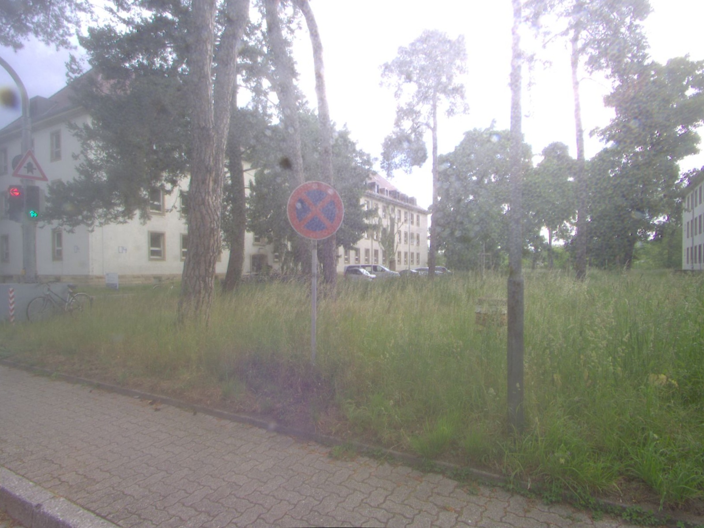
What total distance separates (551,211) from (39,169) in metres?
46.4

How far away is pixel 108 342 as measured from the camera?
6.03 meters

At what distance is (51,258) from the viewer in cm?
3139

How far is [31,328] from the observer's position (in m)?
8.55

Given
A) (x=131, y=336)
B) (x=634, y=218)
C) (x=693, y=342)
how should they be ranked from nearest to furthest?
(x=693, y=342)
(x=131, y=336)
(x=634, y=218)

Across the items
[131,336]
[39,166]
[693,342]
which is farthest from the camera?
[39,166]

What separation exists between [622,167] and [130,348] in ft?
164

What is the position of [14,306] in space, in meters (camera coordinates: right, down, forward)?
(-8.04, 0.97, 9.97)

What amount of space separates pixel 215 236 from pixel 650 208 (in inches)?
1842

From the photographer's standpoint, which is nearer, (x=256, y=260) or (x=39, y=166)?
(x=39, y=166)

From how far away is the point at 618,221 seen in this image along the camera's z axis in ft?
140

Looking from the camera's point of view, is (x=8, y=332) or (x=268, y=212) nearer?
(x=8, y=332)

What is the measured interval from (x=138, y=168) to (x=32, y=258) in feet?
102

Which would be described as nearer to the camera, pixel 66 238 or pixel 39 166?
pixel 39 166

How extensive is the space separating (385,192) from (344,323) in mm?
67699

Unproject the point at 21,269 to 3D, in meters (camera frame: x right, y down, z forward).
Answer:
(-26.68, 0.38, 33.80)

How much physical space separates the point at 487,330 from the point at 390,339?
42.3 inches

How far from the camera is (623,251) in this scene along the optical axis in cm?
4569

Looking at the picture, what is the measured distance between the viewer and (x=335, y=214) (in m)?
4.55

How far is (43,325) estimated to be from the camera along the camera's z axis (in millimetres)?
8450

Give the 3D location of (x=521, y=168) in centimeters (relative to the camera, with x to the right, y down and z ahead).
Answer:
(118, -64, 308)

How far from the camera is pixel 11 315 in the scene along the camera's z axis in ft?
32.6

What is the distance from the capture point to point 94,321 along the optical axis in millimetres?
6688
